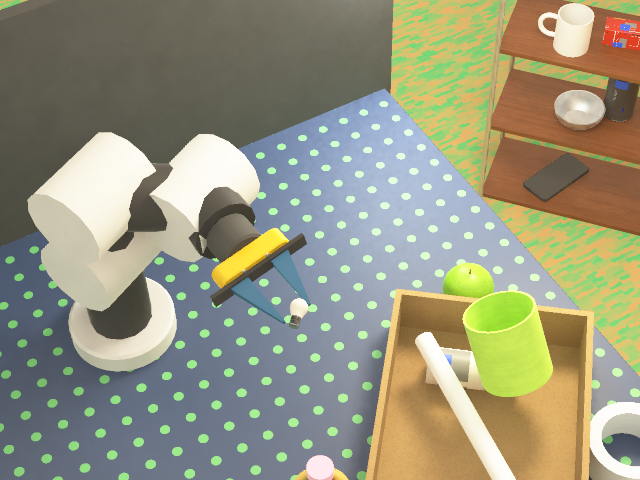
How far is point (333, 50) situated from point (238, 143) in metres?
0.205

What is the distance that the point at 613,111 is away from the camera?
8.624 feet

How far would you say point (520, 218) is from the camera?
2.780 metres

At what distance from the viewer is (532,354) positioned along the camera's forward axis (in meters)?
1.504

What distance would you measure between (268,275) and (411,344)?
234mm

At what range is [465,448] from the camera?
5.170 ft

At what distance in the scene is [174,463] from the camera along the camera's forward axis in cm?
157.4

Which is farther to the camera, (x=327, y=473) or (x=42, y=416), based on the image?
(x=42, y=416)

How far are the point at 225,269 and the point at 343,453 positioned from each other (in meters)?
0.304

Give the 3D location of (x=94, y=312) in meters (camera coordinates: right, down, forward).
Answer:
(-0.295, 0.095, 1.625)

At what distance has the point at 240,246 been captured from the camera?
1.460 m

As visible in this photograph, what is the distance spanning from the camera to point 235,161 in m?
1.518

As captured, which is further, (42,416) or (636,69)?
(636,69)

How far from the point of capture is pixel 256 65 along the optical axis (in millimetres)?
1825

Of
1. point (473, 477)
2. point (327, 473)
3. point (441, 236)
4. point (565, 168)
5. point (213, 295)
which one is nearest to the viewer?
point (327, 473)

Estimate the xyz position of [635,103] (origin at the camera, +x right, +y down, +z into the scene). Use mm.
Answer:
(668, -289, 2627)

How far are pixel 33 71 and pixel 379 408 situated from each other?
627mm
